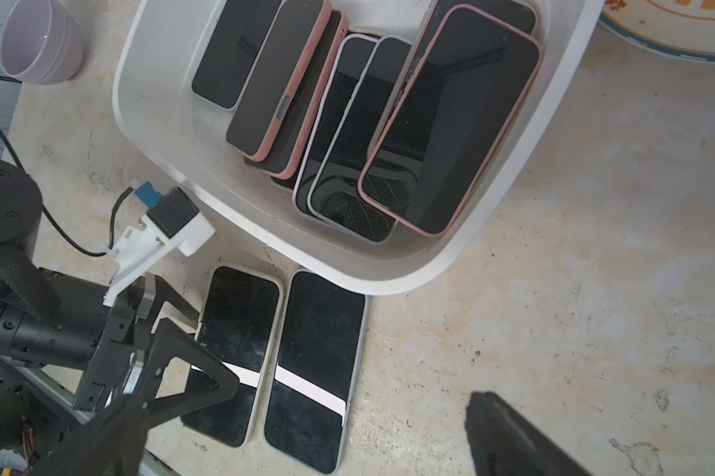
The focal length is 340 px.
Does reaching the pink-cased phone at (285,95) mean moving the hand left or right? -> left
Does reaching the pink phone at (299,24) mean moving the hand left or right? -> left
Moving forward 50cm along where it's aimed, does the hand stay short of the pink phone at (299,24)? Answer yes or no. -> no
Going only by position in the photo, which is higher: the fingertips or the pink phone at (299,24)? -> the pink phone at (299,24)
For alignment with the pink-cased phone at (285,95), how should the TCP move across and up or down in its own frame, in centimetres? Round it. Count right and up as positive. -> [-2, 3]
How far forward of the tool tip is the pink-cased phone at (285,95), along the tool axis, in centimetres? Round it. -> 25
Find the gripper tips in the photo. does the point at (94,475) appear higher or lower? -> lower
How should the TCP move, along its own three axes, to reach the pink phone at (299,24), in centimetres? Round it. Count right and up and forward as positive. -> [-1, 8, 29]
